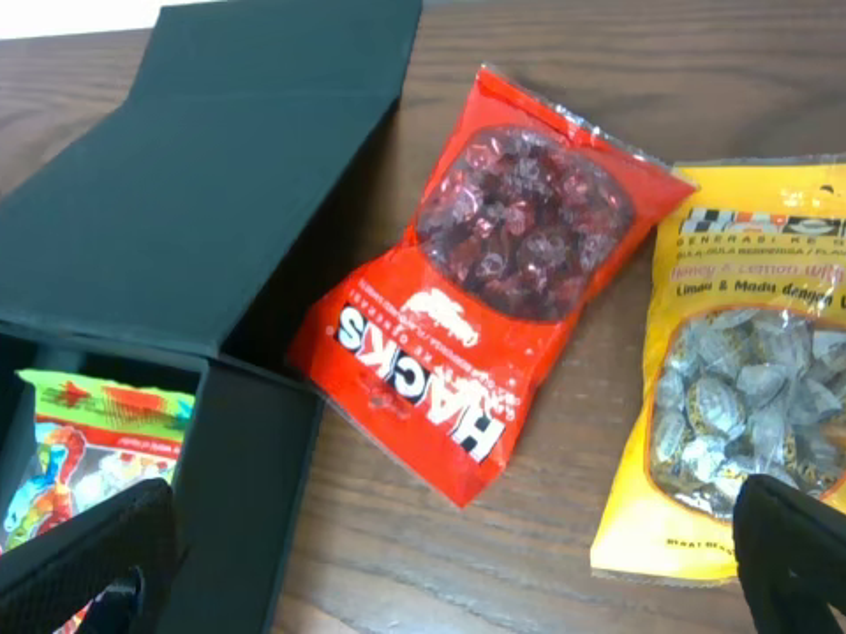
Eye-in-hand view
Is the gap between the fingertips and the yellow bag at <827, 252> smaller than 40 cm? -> yes
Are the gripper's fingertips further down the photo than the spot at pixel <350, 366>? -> yes
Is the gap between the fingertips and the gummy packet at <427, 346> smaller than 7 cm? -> no
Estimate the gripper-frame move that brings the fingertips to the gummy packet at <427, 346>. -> left 0.9 cm, down 3.7 cm, forward 13.5 cm
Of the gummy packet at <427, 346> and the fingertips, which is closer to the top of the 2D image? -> the gummy packet at <427, 346>
